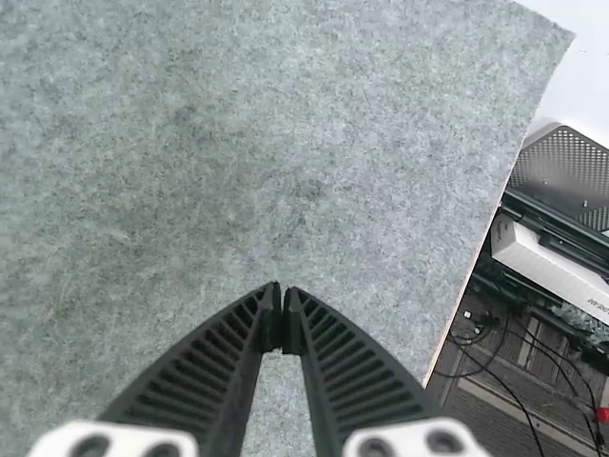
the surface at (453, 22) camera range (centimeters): 27.5
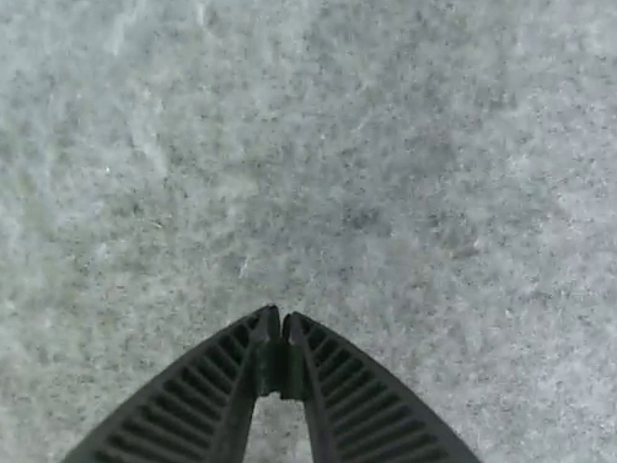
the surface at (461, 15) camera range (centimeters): 17.3
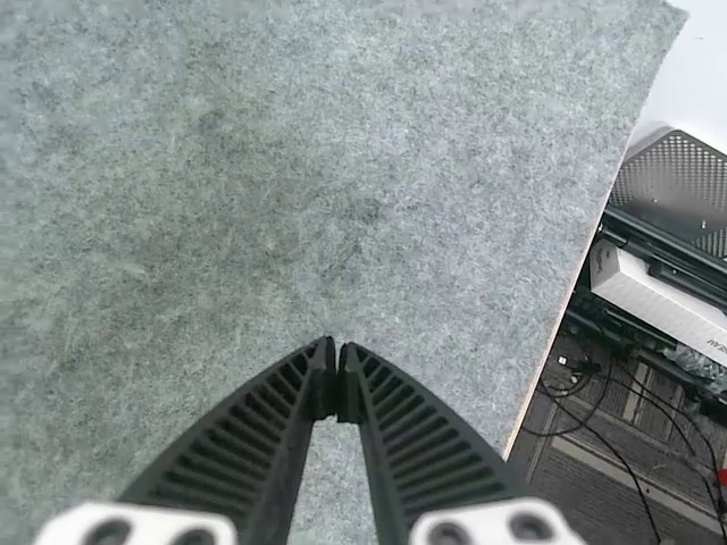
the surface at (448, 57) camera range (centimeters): 25.0
